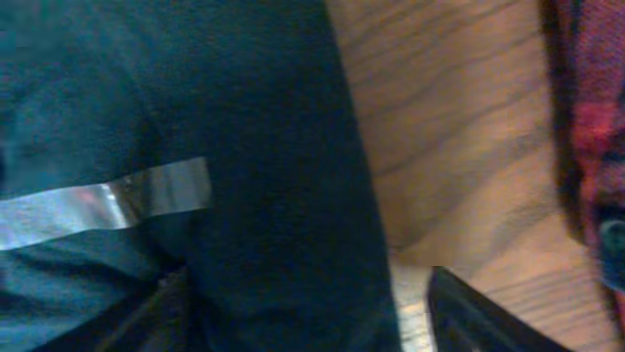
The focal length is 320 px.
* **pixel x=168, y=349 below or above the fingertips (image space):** below
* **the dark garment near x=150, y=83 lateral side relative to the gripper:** left
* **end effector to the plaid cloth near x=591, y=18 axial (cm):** 2.4
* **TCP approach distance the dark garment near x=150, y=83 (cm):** 1.8
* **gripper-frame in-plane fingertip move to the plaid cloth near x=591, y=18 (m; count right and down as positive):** (0.076, -0.074)
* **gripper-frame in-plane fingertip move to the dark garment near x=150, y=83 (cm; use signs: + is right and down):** (-4.4, -5.8)
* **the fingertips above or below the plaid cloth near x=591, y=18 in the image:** below
